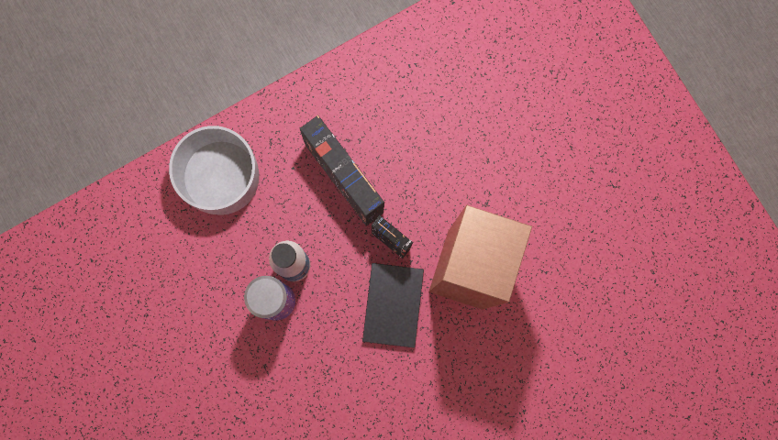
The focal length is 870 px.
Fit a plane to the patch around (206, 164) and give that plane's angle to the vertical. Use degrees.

90

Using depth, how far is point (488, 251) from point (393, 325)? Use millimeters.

261

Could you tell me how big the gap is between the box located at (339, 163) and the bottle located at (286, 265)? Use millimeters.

91

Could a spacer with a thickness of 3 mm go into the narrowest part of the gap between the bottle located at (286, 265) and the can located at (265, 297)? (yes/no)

Yes

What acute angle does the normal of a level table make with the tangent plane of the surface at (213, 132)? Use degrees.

2

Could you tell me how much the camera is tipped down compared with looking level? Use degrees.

82

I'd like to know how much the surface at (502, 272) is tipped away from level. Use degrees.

0

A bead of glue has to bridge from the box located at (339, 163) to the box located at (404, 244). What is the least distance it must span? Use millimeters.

9

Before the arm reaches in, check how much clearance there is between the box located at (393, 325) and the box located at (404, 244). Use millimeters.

12

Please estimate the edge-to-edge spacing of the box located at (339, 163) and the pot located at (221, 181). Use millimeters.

70

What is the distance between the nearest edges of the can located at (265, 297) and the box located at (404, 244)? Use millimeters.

136

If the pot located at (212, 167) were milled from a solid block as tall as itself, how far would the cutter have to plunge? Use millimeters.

67

